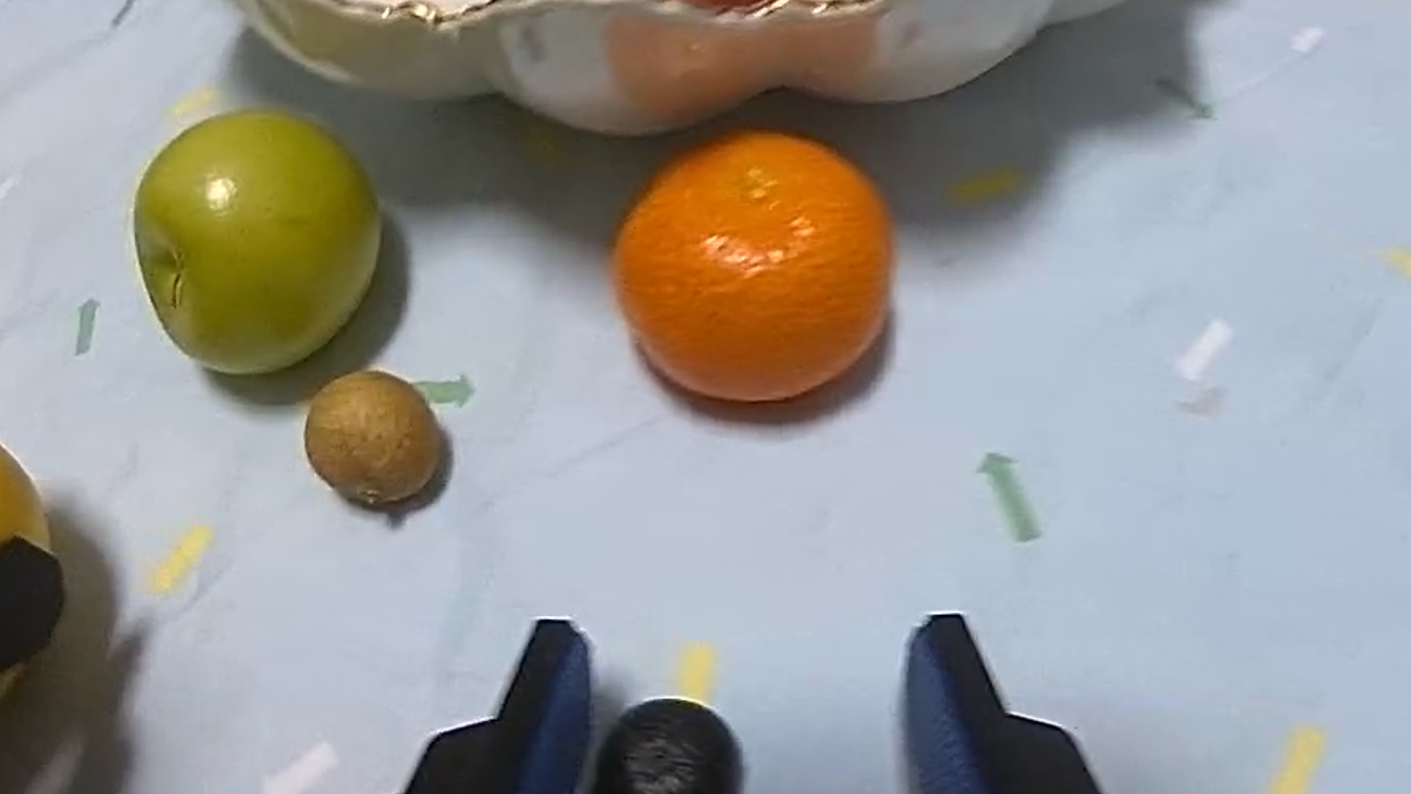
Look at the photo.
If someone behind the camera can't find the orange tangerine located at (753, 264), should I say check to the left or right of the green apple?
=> right
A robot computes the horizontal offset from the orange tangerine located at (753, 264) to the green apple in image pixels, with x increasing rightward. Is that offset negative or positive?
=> negative
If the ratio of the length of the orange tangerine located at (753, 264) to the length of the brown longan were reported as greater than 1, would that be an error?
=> no
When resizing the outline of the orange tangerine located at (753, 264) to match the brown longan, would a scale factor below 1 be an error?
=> no
